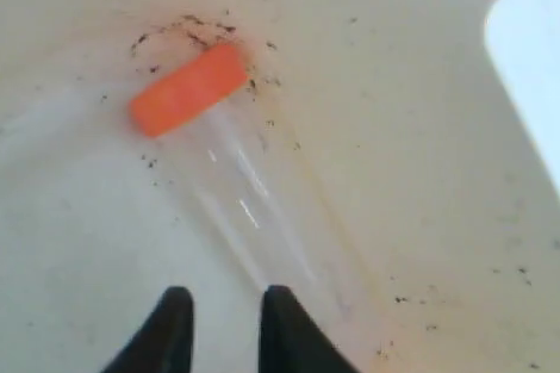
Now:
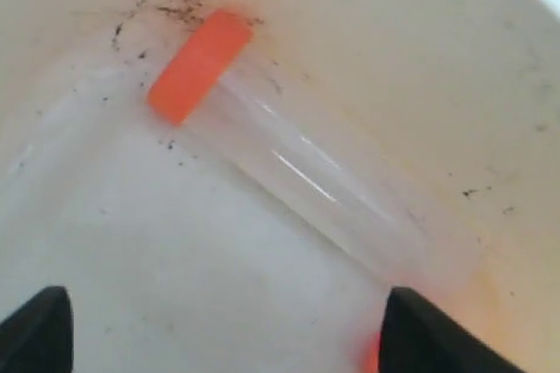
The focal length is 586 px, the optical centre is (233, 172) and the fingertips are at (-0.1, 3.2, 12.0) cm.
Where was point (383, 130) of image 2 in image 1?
[346, 218]
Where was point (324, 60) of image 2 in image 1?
[321, 138]
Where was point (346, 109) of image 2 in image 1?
[319, 187]
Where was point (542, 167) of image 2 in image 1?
[482, 303]
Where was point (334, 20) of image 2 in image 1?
[349, 110]
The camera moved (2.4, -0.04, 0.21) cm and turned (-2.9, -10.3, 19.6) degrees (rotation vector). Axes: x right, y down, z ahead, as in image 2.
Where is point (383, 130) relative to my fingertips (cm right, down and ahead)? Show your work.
Same point in image 1: (346, 218)
Lens distortion: small
Corrected for the turn = (346, 218) rotated by (2.9, 10.3, -19.6) degrees = (463, 129)
Shift in x = 463 - 383 = 80 px
Pixels from centre = 463 - 233 = 230 px
Depth = (focal length * move right - pixels from centre * move ahead) / shift = (586 * 2.4 - 230 * 0.21) / 80 = (1406.4 - 48.3) / 80 = 1358.1 / 80 = 17.0 cm
Right of the camera = (x - centre x) * depth / focal length = (383 - 233) * 17.0 / 586 = 4.4 cm
Down from the camera = (y - centre y) * depth / focal length = (130 - 172) * 17.0 / 586 = -1.2 cm
From the fingertips = (right, down, depth) - fingertips = (4.4, -1.2, 17.0) - (-0.1, 3.2, 12.0) = (4.5, -4.4, 5.0) cm
Would closing now pinch that exact spot? no
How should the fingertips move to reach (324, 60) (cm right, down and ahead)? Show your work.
Same point in image 1: (321, 138)
Lens distortion: small
Corrected for the turn = (321, 138) rotated by (2.9, 10.3, -19.6) degrees = (409, 59)
Shift in x = 409 - 324 = 85 px
Pixels from centre = 409 - 233 = 176 px
Depth = (focal length * move right - pixels from centre * move ahead) / shift = (586 * 2.4 - 176 * 0.21) / 85 = (1406.4 - 36.96) / 85 = 1369.44 / 85 = 16.1 cm
Right of the camera = (x - centre x) * depth / focal length = (324 - 233) * 16.1 / 586 = 2.5 cm
Down from the camera = (y - centre y) * depth / focal length = (60 - 172) * 16.1 / 586 = -3.1 cm
From the fingertips = (right, down, depth) - fingertips = (2.5, -3.1, 16.1) - (-0.1, 3.2, 12.0) = (2.6, -6.3, 4.1) cm
Would closing now pinch that exact spot? no
